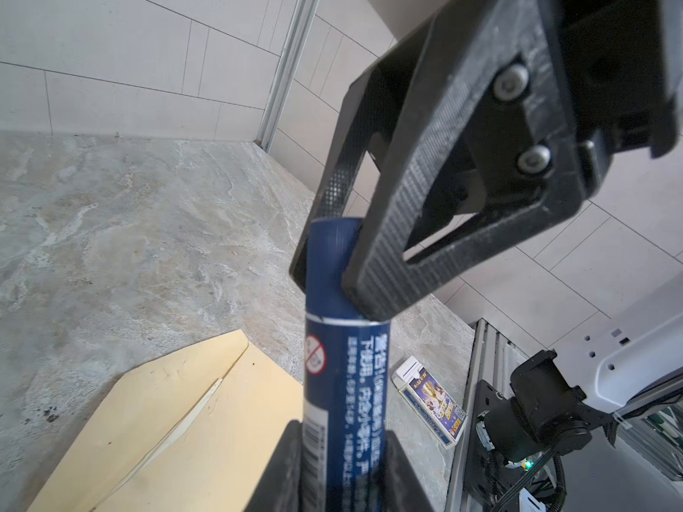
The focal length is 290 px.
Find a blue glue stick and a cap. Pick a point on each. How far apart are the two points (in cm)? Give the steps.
Blue glue stick: at (345, 377), depth: about 7.4 cm
Cap: at (330, 261), depth: about 7.5 cm
Offset in the image plane: about 2.8 cm
Depth offset = 7.5 - 7.4 = 0.1 cm
Distance = sqrt(offset in the image plane^2 + depth offset^2) = sqrt(2.8^2 + 0.1^2) = 2.8 cm
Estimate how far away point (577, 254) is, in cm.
56.5
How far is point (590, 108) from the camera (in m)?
0.081
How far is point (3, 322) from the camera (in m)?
0.247
